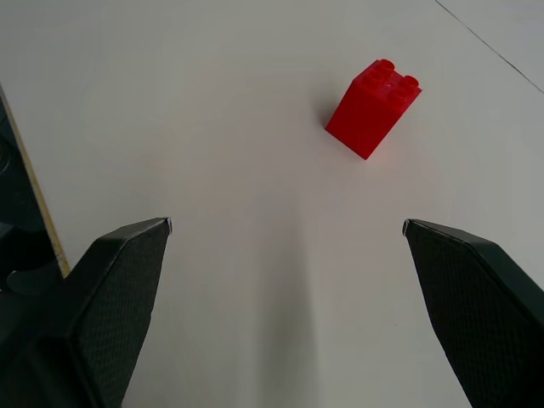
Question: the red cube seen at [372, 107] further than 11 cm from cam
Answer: Yep

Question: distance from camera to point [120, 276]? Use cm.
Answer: 6.7

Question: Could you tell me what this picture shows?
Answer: A gripper's two dark, textured fingers reach over a pale, plain surface where a single red toy brick with studs sits.

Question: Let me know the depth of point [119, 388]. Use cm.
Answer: 6.6

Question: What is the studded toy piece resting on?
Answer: A pale, flat surface

